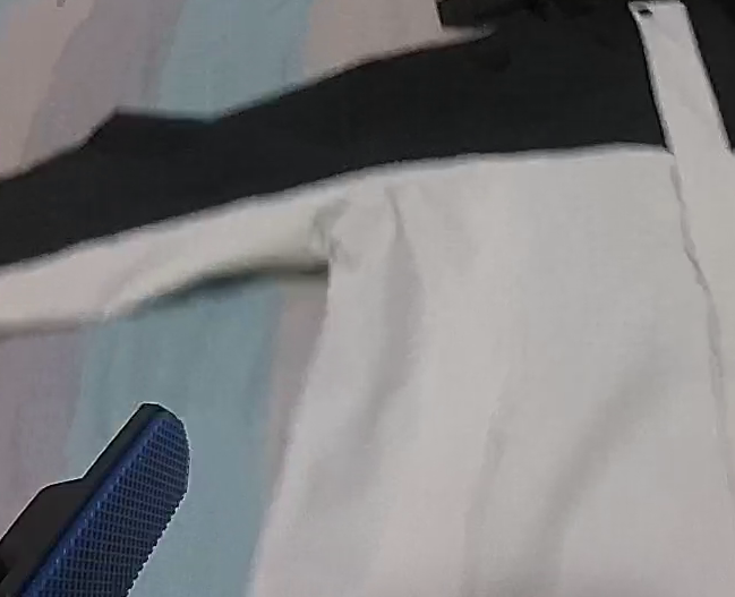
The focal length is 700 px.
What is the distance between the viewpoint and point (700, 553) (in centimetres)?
33.0

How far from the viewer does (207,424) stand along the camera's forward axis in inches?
17.27

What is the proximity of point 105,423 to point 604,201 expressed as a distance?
0.38 m

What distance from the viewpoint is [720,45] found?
0.55 meters

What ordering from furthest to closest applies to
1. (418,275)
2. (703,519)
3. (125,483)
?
(418,275) → (703,519) → (125,483)

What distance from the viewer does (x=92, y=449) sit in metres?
0.44

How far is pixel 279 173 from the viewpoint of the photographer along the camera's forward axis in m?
0.52

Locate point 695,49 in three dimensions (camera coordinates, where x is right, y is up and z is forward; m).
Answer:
(0.297, 0.225, 0.553)

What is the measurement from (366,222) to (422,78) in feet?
0.55

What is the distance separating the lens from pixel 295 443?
1.271 ft

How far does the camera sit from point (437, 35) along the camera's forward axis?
0.63 m

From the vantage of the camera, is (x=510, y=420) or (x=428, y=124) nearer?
(x=510, y=420)

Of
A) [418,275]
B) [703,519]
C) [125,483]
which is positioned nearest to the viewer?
[125,483]

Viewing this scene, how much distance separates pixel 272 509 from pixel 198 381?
0.12 m

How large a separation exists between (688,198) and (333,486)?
32.0 centimetres

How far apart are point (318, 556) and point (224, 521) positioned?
76 millimetres

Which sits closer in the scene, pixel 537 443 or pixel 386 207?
pixel 537 443

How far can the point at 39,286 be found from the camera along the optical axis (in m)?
0.51

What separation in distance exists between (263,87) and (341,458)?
1.242 feet

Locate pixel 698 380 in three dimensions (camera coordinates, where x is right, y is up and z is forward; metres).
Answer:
(0.198, -0.053, 0.387)

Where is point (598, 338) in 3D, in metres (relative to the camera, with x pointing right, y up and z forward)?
(0.142, -0.026, 0.413)

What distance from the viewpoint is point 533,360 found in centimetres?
41.1

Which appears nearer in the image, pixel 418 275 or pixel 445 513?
pixel 445 513
